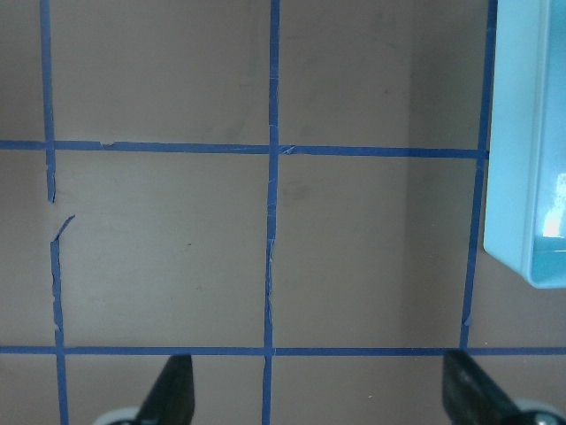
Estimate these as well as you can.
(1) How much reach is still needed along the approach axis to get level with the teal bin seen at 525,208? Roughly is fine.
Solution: 25 cm forward.
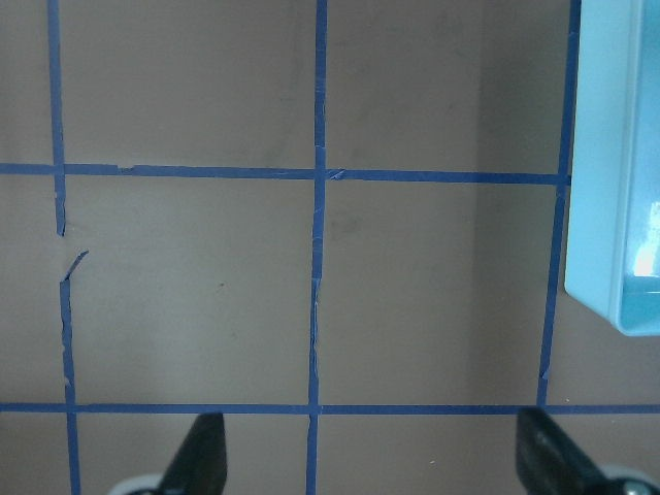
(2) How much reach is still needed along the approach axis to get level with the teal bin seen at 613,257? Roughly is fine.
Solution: 25 cm forward.
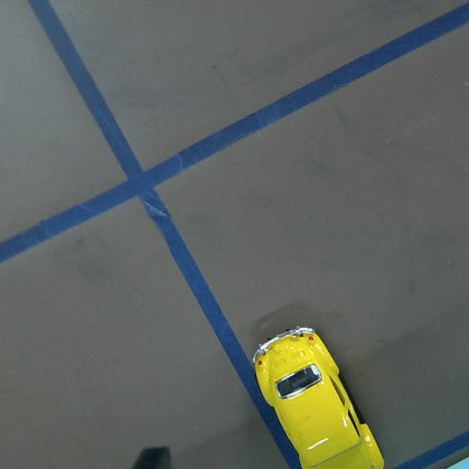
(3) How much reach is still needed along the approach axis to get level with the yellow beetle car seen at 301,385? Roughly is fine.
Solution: 13 cm forward.
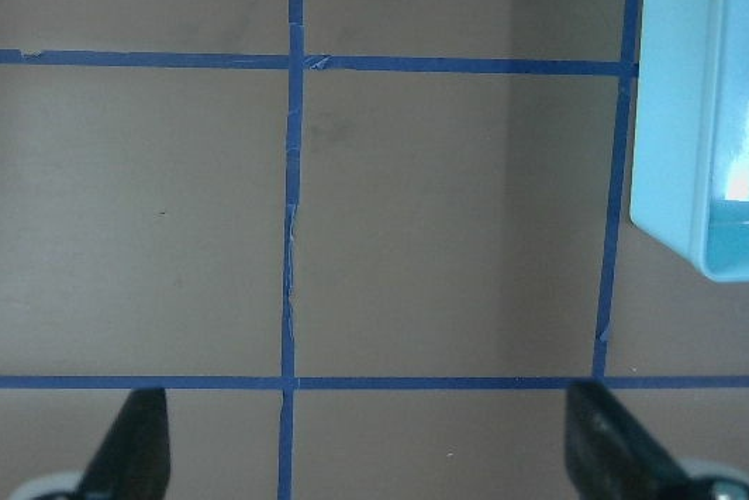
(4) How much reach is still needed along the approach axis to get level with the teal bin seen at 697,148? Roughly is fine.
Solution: 25 cm forward.
